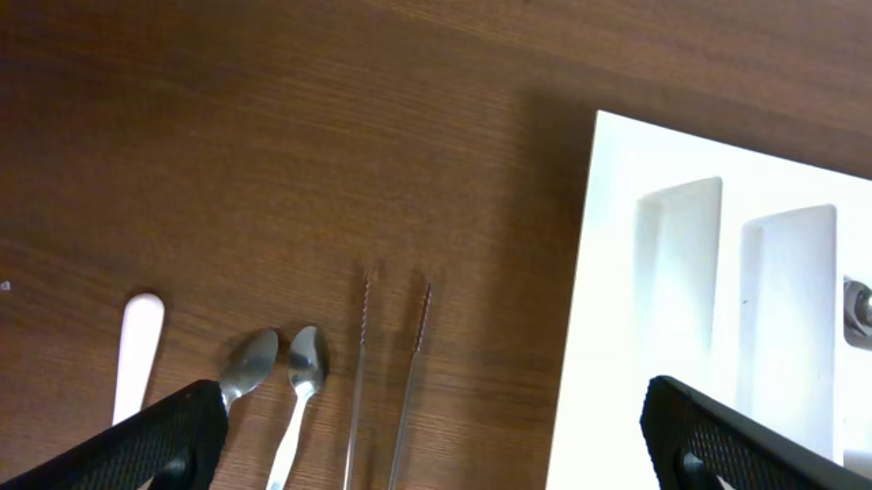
Operator: In gripper-forward terms, how far away is the spoon @ (x=307, y=354) from the tips? Reply in plain English.
Robot: That'd be 14.8 centimetres.
Operator: In gripper-forward terms, how far away is the white handle @ (x=143, y=311) from the tips? Reply in plain English.
Robot: That'd be 15.4 centimetres.
Operator: how far left-right is the white handle @ (x=143, y=311) relative to the hand
Reply in plain English.
Robot: 18.1 centimetres to the left, roughly.
Operator: Identify whether the spoon @ (x=307, y=354) is left or right of the gripper in the image. Reply in plain English.
Robot: The answer is left.
